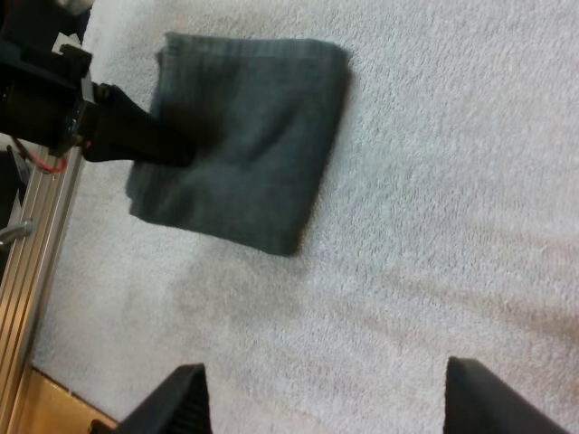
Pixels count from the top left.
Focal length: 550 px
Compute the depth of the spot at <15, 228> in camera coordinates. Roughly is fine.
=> 642 mm
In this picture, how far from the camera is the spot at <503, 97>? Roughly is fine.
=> 324 mm
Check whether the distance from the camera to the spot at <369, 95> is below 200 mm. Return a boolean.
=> false
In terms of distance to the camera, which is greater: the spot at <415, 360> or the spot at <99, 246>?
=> the spot at <99, 246>
